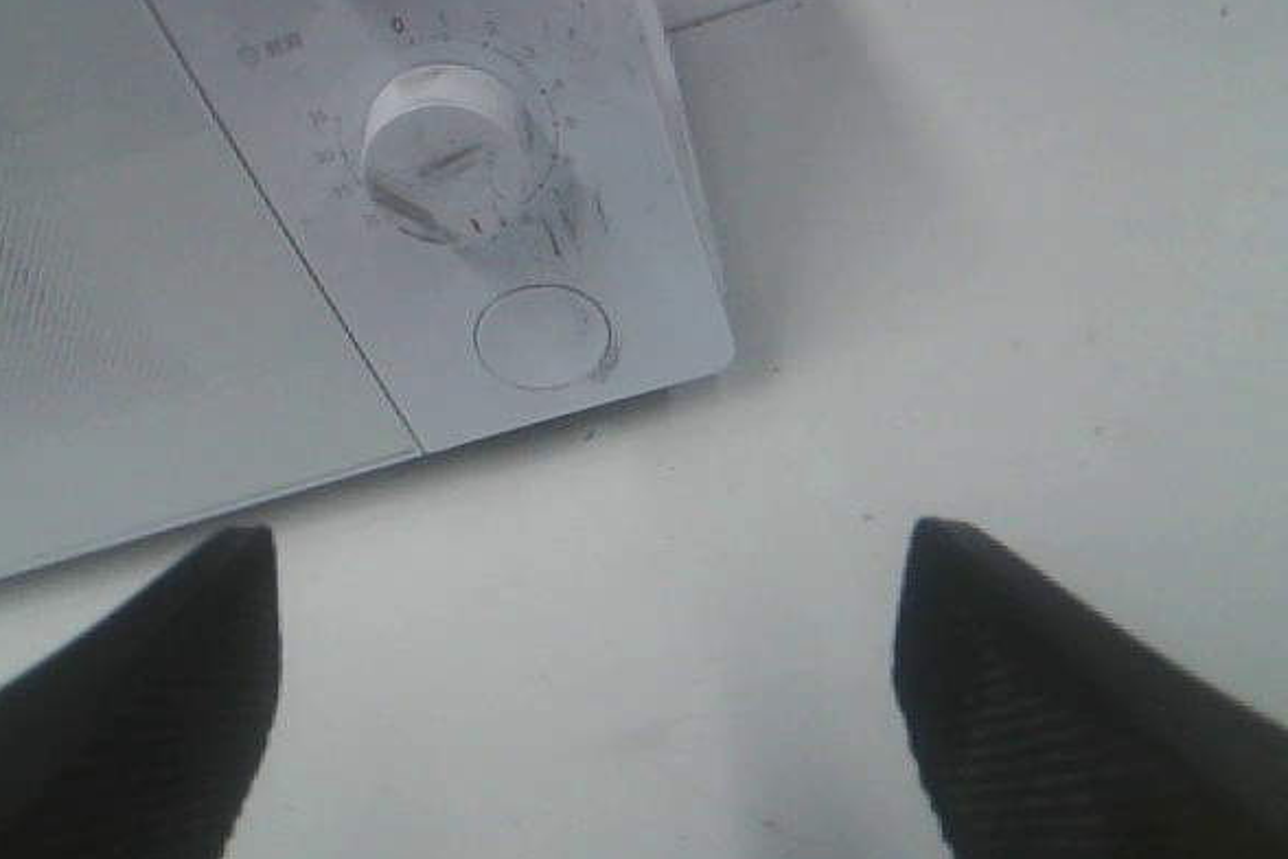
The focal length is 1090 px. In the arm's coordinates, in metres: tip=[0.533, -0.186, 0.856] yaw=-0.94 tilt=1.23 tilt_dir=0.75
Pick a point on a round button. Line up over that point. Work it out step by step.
Round button: pixel (546, 334)
Where the gripper would land: below the picture
Gap right in the picture ≈ -0.035 m
Gap up in the picture ≈ 0.141 m
Picture right, in the arm's axes = (cos(yaw), sin(yaw)) = (cos(-0.94), sin(-0.94)) = (0.590, -0.808)
Picture up, in the arm's axes = (-sin(yaw), cos(yaw)) = (0.808, 0.590)
Move = gap right × picture right + gap up × picture up = -0.035 × (0.590, -0.808) + 0.141 × (0.808, 0.590) = (0.093, 0.111) m
Target = tip + move = (0.533, -0.186) + (0.093, 0.111) = (0.626, -0.075) m
Distance to move = √(0.093² + 0.111²) = 0.145 m
Lined up to begin with (within 0.02 m)? 0.145 ≥ 0.02, so no
